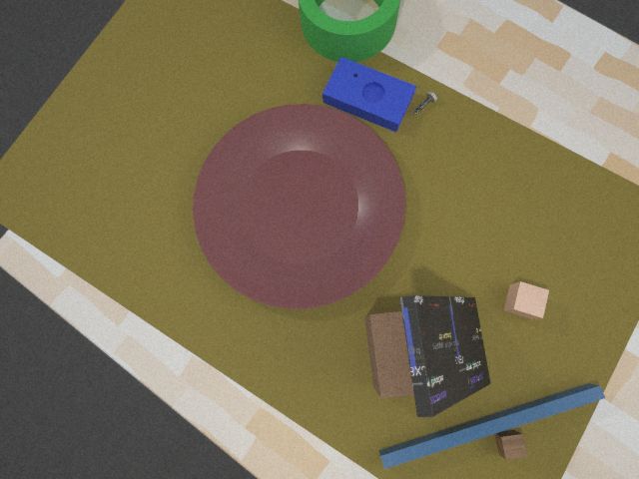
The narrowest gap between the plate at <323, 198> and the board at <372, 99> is 1 centimeter.
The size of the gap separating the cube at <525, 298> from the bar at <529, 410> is 7 centimeters.
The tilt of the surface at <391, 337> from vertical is 90°.
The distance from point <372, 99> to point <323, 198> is 12 centimeters.
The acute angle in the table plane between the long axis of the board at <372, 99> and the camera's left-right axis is 25°.
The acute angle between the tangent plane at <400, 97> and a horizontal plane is 0°.
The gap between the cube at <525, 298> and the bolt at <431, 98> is 20 centimeters.
